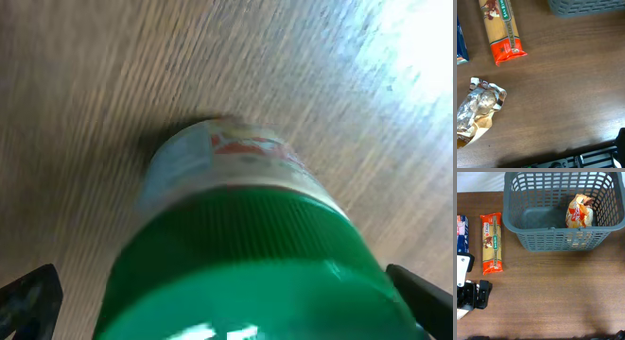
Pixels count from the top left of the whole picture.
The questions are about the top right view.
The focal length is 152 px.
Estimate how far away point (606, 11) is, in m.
0.457
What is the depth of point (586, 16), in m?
0.459
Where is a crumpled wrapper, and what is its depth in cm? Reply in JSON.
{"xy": [477, 110], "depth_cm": 36.3}
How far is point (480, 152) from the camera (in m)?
0.404
